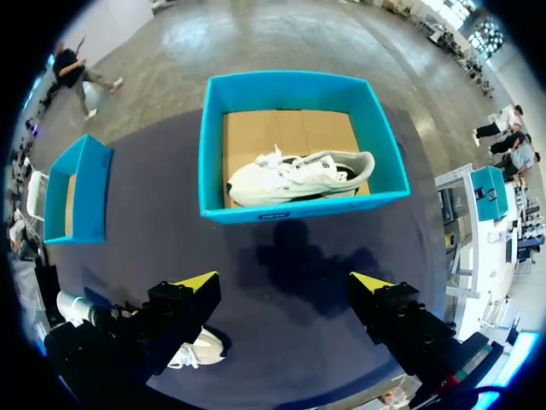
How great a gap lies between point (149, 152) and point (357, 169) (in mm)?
543

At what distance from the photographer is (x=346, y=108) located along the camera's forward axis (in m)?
0.433

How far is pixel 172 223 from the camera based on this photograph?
0.362 metres

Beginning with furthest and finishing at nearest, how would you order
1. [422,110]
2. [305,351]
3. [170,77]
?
[422,110] > [170,77] > [305,351]

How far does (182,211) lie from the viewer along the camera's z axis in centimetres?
37.0

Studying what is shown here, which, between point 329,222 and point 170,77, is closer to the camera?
point 329,222

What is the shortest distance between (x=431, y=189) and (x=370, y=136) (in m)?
0.328

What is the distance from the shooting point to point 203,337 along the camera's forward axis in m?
0.287

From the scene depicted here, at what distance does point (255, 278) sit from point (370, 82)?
7.764ft

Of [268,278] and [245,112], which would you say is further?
[245,112]

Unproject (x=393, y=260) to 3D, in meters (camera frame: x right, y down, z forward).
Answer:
(0.291, 0.136, 0.404)

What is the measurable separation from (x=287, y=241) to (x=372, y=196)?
0.653ft

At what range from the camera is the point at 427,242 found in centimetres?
42.8

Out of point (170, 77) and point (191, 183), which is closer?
point (191, 183)

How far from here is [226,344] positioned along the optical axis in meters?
0.328

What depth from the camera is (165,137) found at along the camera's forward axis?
1.293 ft

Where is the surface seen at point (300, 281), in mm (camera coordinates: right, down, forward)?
(35, 157, 374)

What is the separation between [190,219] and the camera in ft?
1.211

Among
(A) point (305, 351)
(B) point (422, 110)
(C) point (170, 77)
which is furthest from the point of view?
(B) point (422, 110)

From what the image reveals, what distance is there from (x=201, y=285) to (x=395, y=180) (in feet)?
1.232

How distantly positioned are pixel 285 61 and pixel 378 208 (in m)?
1.955

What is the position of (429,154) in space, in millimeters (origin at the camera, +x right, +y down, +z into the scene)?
(1715, -662, 1545)

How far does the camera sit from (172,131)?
0.398m
